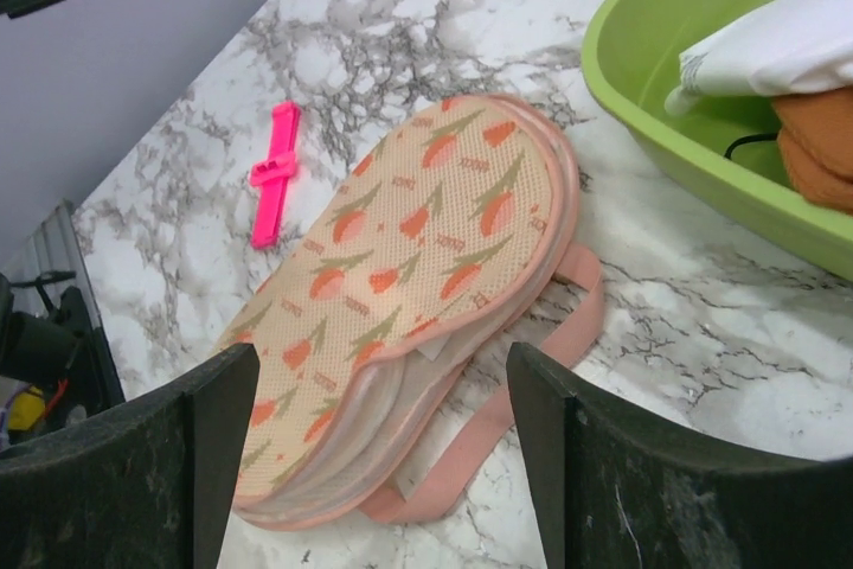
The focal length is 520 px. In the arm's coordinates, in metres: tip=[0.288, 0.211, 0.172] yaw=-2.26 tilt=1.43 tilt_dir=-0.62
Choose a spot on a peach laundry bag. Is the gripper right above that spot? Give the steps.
Peach laundry bag: pixel (435, 248)
Spot straight below the gripper: (529, 458)
Error right in the picture ≈ -0.034 m
Error up in the picture ≈ 0.128 m
Picture right, in the arm's axes = (cos(yaw), sin(yaw)) = (cos(-2.26), sin(-2.26)) = (-0.636, -0.772)
Picture up, in the arm's axes = (-sin(yaw), cos(yaw)) = (0.772, -0.636)
Move = error right * picture right + error up * picture up = -0.034 * (-0.636, -0.772) + 0.128 * (0.772, -0.636) = (0.120, -0.055) m
New position = tip + move = (0.288, 0.211) + (0.120, -0.055) = (0.408, 0.156) m
Length of the move = sqrt(0.120^2 + (-0.055)^2) = 0.132 m
Lined up (within 0.02 m)? 0.132 >= 0.02, so no
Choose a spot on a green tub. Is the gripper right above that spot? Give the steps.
Green tub: pixel (641, 30)
Spot straight below the gripper: (529, 458)
Error right in the picture ≈ 0.111 m
Error up in the picture ≈ 0.203 m
Picture right, in the arm's axes = (cos(yaw), sin(yaw)) = (cos(-2.26), sin(-2.26)) = (-0.636, -0.772)
Picture up, in the arm's axes = (-sin(yaw), cos(yaw)) = (0.772, -0.636)
Move = error right * picture right + error up * picture up = 0.111 * (-0.636, -0.772) + 0.203 * (0.772, -0.636) = (0.086, -0.215) m
New position = tip + move = (0.288, 0.211) + (0.086, -0.215) = (0.374, -0.004) m
Length of the move = sqrt(0.086^2 + (-0.215)^2) = 0.232 m
Lined up (within 0.02 m)? 0.232 >= 0.02, so no
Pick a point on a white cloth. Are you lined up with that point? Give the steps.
White cloth: pixel (806, 46)
Spot straight below the gripper: (529, 458)
Error right in the picture ≈ 0.156 m
Error up in the picture ≈ 0.123 m
Picture right, in the arm's axes = (cos(yaw), sin(yaw)) = (cos(-2.26), sin(-2.26)) = (-0.636, -0.772)
Picture up, in the arm's axes = (-sin(yaw), cos(yaw)) = (0.772, -0.636)
Move = error right * picture right + error up * picture up = 0.156 * (-0.636, -0.772) + 0.123 * (0.772, -0.636) = (-0.004, -0.199) m
New position = tip + move = (0.288, 0.211) + (-0.004, -0.199) = (0.284, 0.012) m
Length of the move = sqrt((-0.004)^2 + (-0.199)^2) = 0.199 m
Lined up (within 0.02 m)? 0.199 >= 0.02, so no
